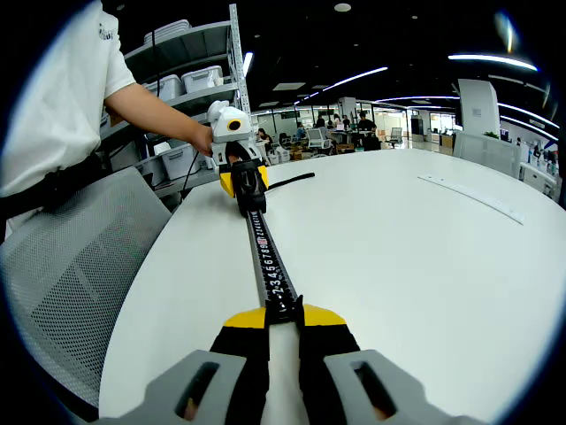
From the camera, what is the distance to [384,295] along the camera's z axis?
123 mm

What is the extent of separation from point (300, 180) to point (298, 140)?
17.995ft

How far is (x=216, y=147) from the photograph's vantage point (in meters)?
0.333

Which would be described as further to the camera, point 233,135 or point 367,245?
point 233,135

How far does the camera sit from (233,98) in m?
1.228

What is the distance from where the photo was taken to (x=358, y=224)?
225 millimetres

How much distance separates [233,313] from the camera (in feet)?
0.429

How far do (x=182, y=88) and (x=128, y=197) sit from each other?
1282 millimetres

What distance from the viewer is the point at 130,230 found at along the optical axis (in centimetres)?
25.1

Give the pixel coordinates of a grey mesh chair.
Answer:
[72,266]

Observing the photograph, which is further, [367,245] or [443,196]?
[443,196]

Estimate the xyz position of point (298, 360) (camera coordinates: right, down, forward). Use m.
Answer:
(0.007, 0.086, 0.090)

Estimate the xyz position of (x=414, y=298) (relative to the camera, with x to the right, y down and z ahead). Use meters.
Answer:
(0.099, 0.062, 0.111)

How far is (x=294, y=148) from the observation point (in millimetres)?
5183

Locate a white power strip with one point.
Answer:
[471,195]

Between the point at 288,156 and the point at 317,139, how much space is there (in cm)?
91.8

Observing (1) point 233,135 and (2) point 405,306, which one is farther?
(1) point 233,135

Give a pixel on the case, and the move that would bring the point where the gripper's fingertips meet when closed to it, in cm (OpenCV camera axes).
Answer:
[248,189], offset (-6.3, -10.7, 15.6)

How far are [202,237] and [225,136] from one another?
19.6cm

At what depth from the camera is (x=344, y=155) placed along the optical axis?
72.9cm
